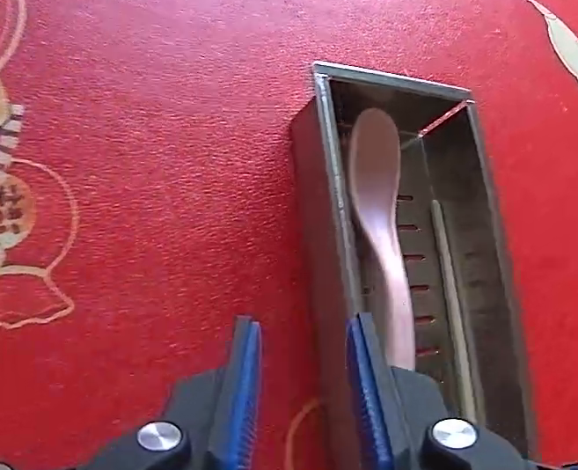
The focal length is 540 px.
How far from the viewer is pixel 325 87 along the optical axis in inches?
8.93

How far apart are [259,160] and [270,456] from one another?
5.27 inches

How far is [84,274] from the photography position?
20.5cm

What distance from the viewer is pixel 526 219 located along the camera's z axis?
32.4 cm

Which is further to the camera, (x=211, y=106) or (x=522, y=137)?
(x=522, y=137)

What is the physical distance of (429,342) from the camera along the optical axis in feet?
0.866

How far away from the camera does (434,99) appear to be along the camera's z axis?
261 mm

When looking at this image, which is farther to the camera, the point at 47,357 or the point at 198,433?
the point at 47,357

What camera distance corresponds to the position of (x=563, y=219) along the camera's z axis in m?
0.341

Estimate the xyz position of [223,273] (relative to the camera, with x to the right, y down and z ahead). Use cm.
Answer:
(-2.8, 1.6, 23.0)

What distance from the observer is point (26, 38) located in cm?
21.7

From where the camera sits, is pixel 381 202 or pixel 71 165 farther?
pixel 381 202

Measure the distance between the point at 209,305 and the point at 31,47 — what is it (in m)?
0.142

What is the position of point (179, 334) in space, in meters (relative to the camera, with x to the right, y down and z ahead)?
(-0.044, 0.040, 0.215)

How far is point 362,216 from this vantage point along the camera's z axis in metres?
0.233

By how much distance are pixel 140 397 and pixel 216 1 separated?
200 mm

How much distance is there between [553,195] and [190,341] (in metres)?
0.266

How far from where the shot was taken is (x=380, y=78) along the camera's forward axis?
9.56 inches

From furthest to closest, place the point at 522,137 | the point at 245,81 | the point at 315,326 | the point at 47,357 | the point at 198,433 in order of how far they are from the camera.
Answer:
the point at 522,137 → the point at 245,81 → the point at 315,326 → the point at 47,357 → the point at 198,433

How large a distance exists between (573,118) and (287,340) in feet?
0.999

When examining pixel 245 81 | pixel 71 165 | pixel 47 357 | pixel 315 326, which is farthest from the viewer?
pixel 245 81

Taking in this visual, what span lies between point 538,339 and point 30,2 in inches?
13.24

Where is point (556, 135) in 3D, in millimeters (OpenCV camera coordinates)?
(200, -72, 365)
